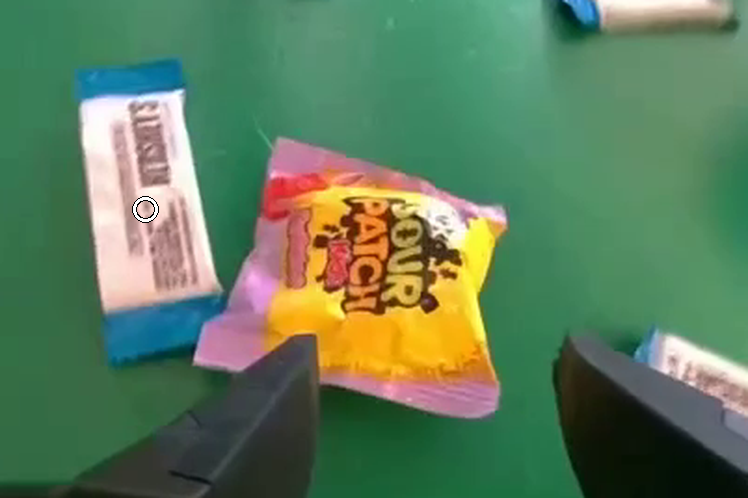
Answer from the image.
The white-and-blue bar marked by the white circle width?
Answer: It's about 3.0 cm across.
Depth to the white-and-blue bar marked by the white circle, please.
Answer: The depth is 17.1 cm.
